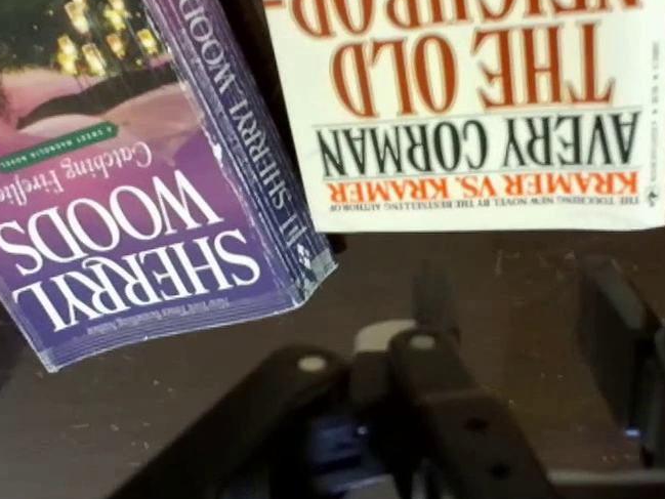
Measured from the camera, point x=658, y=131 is 198 mm away.
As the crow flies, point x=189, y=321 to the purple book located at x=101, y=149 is 67 mm.
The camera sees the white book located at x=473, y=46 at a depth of 199 mm.
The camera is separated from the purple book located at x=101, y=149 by 238 mm.
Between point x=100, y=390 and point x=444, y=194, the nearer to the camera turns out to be point x=444, y=194.
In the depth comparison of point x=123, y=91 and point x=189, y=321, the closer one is point x=123, y=91.
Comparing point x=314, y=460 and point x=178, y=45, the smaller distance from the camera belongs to point x=314, y=460.
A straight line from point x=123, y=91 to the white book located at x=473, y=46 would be 103 mm long.
